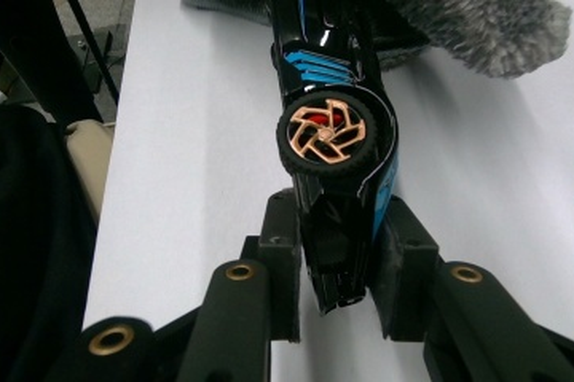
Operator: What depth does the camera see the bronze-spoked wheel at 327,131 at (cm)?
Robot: 7.3cm.
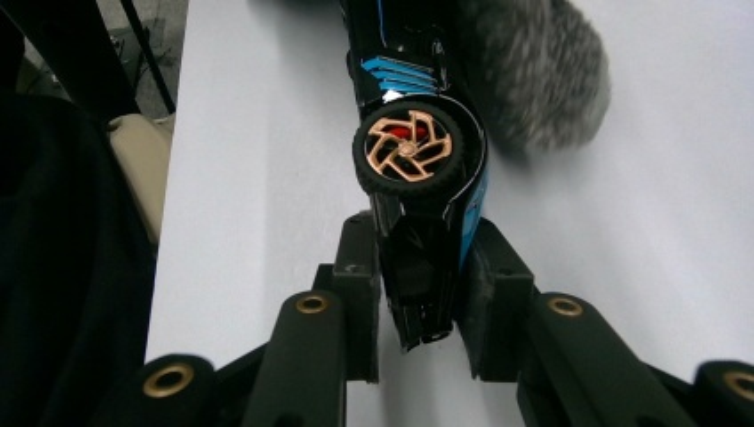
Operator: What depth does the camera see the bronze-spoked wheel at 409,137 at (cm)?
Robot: 7.2cm.
